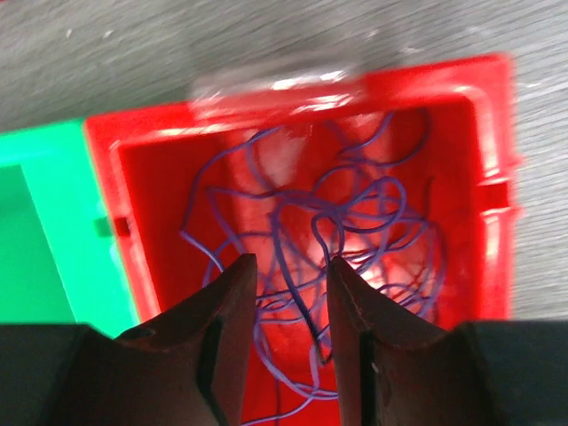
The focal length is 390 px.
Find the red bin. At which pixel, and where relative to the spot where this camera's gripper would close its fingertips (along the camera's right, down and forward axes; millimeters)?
(493, 177), offset (52, -29, -53)

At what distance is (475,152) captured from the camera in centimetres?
9.6

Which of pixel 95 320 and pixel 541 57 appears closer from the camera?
pixel 541 57

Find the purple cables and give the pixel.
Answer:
[351,213]

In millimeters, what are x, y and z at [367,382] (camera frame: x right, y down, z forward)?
(14, 28, 63)

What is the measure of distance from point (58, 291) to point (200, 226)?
0.13 m

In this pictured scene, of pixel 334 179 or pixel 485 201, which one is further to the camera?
pixel 334 179

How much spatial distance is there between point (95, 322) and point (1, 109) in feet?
0.44

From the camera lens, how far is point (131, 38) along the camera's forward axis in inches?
7.36

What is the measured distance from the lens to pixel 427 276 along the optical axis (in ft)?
0.59

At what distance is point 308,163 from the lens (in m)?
0.18

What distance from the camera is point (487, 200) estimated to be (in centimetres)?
9.8

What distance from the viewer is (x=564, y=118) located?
0.15 m

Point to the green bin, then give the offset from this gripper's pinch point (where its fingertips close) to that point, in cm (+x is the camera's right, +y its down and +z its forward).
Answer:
(6, 240), offset (-15.0, -0.5, 5.9)

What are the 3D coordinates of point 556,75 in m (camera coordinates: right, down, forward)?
(0.110, -0.056, 0.151)

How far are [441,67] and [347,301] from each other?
62mm

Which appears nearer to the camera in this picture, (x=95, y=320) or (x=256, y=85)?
(x=256, y=85)

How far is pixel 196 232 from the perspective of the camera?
15.8 cm

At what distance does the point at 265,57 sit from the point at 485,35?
9.3 cm

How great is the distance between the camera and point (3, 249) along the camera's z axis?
205mm
